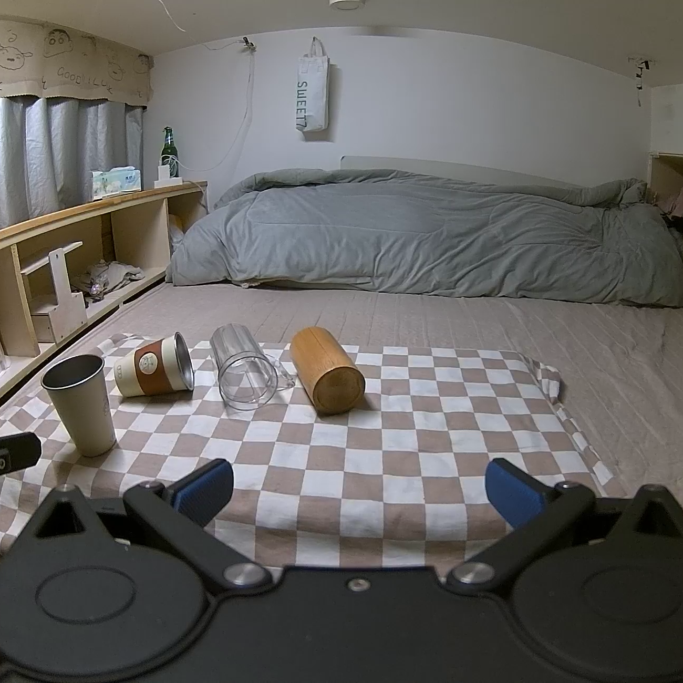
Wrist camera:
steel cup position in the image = (82, 404)
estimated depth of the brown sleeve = 18.7 inches
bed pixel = (642, 368)
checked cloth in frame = true
